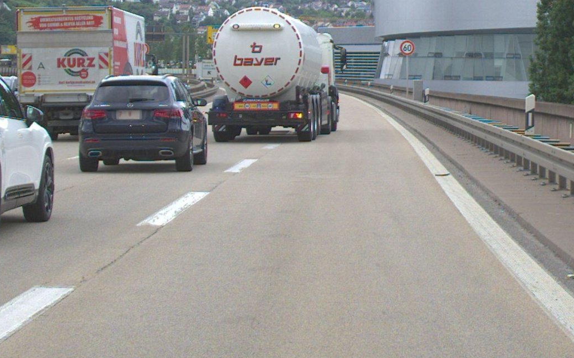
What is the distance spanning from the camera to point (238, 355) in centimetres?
1068

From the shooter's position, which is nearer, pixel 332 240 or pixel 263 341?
pixel 263 341

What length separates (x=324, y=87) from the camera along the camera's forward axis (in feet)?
168

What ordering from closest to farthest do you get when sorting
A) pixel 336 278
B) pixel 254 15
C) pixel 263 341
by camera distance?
pixel 263 341 → pixel 336 278 → pixel 254 15

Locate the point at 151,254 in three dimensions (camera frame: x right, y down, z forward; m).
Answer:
(-1.18, 0.66, 16.70)

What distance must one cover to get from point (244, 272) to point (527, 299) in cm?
263

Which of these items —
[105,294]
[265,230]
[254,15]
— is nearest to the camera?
[105,294]

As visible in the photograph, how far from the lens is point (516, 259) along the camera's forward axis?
16481mm

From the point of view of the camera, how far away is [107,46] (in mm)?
49127

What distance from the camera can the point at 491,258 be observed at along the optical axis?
16574mm

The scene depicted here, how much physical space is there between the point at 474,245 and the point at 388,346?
22.3ft

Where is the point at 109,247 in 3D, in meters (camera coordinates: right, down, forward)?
(-1.59, 0.61, 17.23)

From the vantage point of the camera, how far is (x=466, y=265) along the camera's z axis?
15.9 meters

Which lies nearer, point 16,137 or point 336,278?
point 336,278

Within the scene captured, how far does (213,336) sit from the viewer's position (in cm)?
1148

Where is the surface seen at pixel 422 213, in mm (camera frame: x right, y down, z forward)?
(1566, 393, 21997)

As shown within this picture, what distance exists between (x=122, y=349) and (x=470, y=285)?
423cm

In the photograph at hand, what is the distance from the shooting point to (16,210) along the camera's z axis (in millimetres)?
19695

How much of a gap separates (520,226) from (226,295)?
6.82 meters

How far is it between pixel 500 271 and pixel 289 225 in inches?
179

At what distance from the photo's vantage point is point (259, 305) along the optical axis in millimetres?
13026

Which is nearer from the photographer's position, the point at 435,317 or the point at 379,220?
the point at 435,317

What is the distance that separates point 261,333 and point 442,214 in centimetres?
1018
